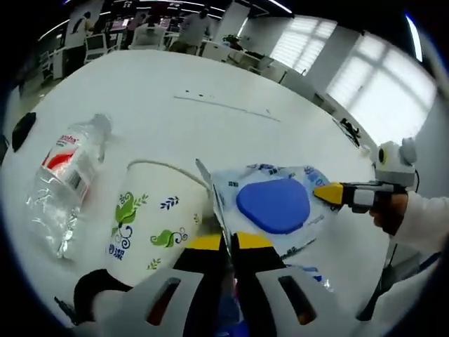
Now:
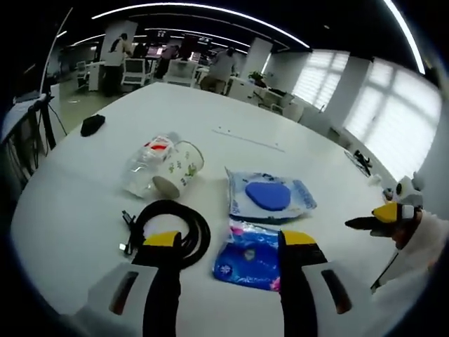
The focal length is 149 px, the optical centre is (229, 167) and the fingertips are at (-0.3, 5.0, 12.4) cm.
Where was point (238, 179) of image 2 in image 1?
[222, 185]
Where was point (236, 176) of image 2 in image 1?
[215, 181]
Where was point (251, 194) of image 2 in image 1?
[248, 212]
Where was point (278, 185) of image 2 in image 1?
[287, 182]
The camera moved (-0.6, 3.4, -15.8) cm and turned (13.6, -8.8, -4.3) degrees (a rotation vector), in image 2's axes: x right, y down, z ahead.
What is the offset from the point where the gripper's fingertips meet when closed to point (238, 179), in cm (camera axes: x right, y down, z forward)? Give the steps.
In image 1: (222, 185)
Lens distortion: small
Corrected for the turn = (222, 185) rotated by (-13.6, 8.8, 4.3) degrees = (242, 223)
Parallax in y = 223 - 179 = 44 px
Pixels from centre = 223 - 167 = 56 px
Depth = (focal length * move down - pixels from centre * move ahead) / parallax = (149 * 3.4 - 56 * (-15.8)) / 44 = (506.6 - (-884.8)) / 44 = 1391.4 / 44 = 31.6 cm
Right of the camera = (x - centre x) * depth / focal length = (238 - 229) * 31.6 / 149 = 1.9 cm
Down from the camera = (y - centre y) * depth / focal length = (179 - 167) * 31.6 / 149 = 2.5 cm
Offset = (right, down, depth) - fingertips = (1.9, 2.5, 31.6) - (-0.3, 5.0, 12.4) = (2.2, -2.5, 19.2) cm
Between the fingers? no
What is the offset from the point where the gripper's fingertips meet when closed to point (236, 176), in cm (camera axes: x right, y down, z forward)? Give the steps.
In image 1: (215, 181)
Lens distortion: small
Corrected for the turn = (215, 181) rotated by (-13.6, 8.8, 4.3) degrees = (235, 218)
Parallax in y = 218 - 176 = 42 px
Pixels from centre = 218 - 167 = 51 px
Depth = (focal length * move down - pixels from centre * move ahead) / parallax = (149 * 3.4 - 51 * (-15.8)) / 42 = (506.6 - (-805.8)) / 42 = 1312.4 / 42 = 31.2 cm
Right of the camera = (x - centre x) * depth / focal length = (236 - 229) * 31.2 / 149 = 1.5 cm
Down from the camera = (y - centre y) * depth / focal length = (176 - 167) * 31.2 / 149 = 1.9 cm
Offset = (right, down, depth) - fingertips = (1.5, 1.9, 31.2) - (-0.3, 5.0, 12.4) = (1.8, -3.1, 18.8) cm
Between the fingers? no
